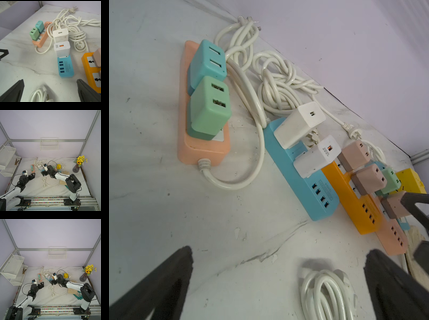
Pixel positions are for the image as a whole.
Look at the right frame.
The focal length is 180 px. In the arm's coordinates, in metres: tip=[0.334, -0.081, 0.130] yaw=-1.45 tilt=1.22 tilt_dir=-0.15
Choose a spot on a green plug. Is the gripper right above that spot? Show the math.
Green plug: pixel (209, 107)
Going straight down, the gripper lands at: (209, 279)
Offset right in the image ≈ -0.055 m
Offset up in the image ≈ 0.110 m
Image right, in the arm's axes = (cos(yaw), sin(yaw)) = (cos(-1.45), sin(-1.45)) = (0.121, -0.993)
Image up, in the arm's axes = (-sin(yaw), cos(yaw)) = (0.993, 0.121)
Move = offset right · image right + offset up · image up = -0.055 · (0.121, -0.993) + 0.110 · (0.993, 0.121) = (0.103, 0.068) m
New position = tip + move = (0.334, -0.081) + (0.103, 0.068) = (0.437, -0.013) m
Length of the move = √(0.103² + 0.068²) = 0.123 m
Lined up (within 0.02 m)? 0.123 ≥ 0.02, so no
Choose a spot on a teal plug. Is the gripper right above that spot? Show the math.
Teal plug: pixel (207, 62)
Going straight down, the gripper lands at: (209, 279)
Offset right in the image ≈ -0.071 m
Offset up in the image ≈ 0.161 m
Image right, in the arm's axes = (cos(yaw), sin(yaw)) = (cos(-1.45), sin(-1.45)) = (0.121, -0.993)
Image up, in the arm's axes = (-sin(yaw), cos(yaw)) = (0.993, 0.121)
Move = offset right · image right + offset up · image up = -0.071 · (0.121, -0.993) + 0.161 · (0.993, 0.121) = (0.151, 0.090) m
New position = tip + move = (0.334, -0.081) + (0.151, 0.090) = (0.485, 0.009) m
Length of the move = √(0.151² + 0.090²) = 0.176 m
Lined up (within 0.02 m)? 0.176 ≥ 0.02, so no
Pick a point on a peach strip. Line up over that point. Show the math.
Peach strip: pixel (201, 150)
Going straight down, the gripper lands at: (209, 279)
Offset right in the image ≈ -0.045 m
Offset up in the image ≈ 0.101 m
Image right, in the arm's axes = (cos(yaw), sin(yaw)) = (cos(-1.45), sin(-1.45)) = (0.121, -0.993)
Image up, in the arm's axes = (-sin(yaw), cos(yaw)) = (0.993, 0.121)
Move = offset right · image right + offset up · image up = -0.045 · (0.121, -0.993) + 0.101 · (0.993, 0.121) = (0.095, 0.057) m
New position = tip + move = (0.334, -0.081) + (0.095, 0.057) = (0.429, -0.024) m
Length of the move = √(0.095² + 0.057²) = 0.111 m
Already lined up (within 0.02 m)? 0.111 ≥ 0.02, so no
